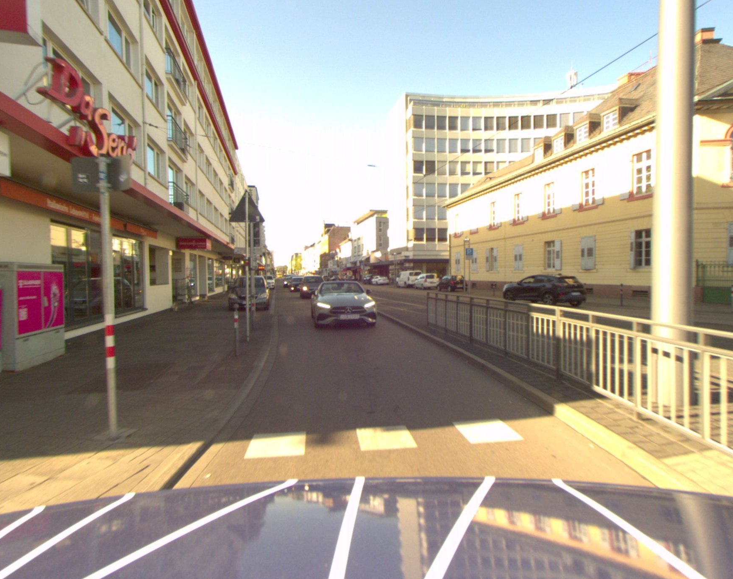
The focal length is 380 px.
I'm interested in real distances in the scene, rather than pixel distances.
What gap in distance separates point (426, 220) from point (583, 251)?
106 ft

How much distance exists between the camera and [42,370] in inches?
262

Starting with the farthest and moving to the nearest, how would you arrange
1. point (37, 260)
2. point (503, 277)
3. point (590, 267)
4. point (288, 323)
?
1. point (503, 277)
2. point (590, 267)
3. point (288, 323)
4. point (37, 260)

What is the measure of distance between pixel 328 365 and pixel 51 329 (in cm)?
509

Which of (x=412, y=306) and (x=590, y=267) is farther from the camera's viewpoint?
(x=590, y=267)

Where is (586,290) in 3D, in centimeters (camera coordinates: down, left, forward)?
(6, -925, 1621)

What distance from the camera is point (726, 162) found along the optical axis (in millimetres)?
17268

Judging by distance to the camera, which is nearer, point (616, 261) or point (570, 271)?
point (616, 261)

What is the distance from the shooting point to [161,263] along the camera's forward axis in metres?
16.0

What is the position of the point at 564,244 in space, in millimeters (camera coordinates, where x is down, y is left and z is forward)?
(-2971, -13100, 25563)

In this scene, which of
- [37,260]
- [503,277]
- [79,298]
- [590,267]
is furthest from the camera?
[503,277]

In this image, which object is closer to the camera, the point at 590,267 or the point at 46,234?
the point at 46,234

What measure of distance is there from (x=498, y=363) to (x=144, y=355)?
7.10 meters

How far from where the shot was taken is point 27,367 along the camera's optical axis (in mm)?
6255

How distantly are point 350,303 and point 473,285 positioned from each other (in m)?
29.0

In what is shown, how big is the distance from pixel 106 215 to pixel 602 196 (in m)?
24.2

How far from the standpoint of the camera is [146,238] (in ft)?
40.1

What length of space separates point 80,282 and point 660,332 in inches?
465

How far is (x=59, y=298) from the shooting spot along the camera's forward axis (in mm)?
7132

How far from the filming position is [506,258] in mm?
32144

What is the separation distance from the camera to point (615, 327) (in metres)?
11.3

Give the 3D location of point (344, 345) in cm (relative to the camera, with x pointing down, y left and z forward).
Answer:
(134, 53, 928)

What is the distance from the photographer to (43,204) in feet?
22.7
